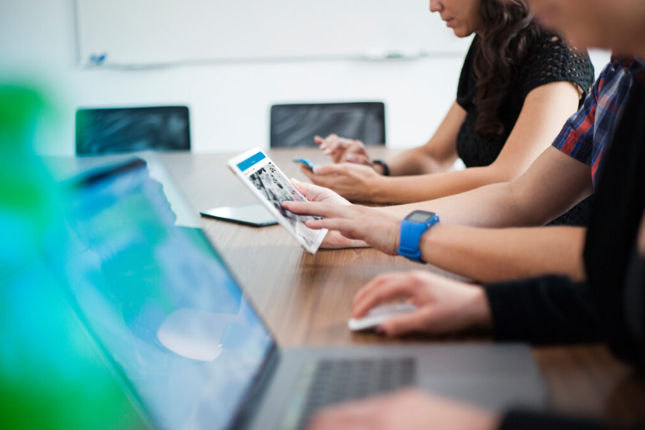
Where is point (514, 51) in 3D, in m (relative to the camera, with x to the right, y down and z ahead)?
(0.48, -0.41, 1.42)

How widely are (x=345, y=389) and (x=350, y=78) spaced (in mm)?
3281

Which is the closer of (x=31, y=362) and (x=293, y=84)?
(x=31, y=362)

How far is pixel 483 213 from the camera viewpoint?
104 centimetres

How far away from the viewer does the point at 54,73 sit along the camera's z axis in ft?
12.2

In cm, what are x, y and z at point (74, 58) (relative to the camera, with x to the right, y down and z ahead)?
(-165, -104, 373)

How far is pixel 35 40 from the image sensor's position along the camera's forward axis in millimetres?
3719

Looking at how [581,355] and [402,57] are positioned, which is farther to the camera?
[402,57]

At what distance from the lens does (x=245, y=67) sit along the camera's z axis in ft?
12.0

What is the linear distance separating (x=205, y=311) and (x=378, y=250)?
0.37 meters

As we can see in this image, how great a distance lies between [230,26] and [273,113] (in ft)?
4.37

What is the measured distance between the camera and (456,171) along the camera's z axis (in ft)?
4.54

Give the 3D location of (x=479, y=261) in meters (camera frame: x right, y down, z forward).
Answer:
(0.21, 0.06, 0.74)

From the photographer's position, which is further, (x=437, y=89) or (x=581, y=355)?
(x=437, y=89)

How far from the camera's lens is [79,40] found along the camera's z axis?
144 inches

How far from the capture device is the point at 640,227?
520mm

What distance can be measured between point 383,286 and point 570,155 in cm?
58

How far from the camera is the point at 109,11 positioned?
3.59 metres

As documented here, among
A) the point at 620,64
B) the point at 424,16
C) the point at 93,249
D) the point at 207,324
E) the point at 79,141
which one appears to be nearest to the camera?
the point at 93,249

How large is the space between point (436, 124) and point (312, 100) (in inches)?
32.7

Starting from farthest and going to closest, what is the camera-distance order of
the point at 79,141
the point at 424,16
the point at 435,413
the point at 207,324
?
the point at 424,16, the point at 79,141, the point at 207,324, the point at 435,413

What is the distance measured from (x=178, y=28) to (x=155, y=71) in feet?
1.09

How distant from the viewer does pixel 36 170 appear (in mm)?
611
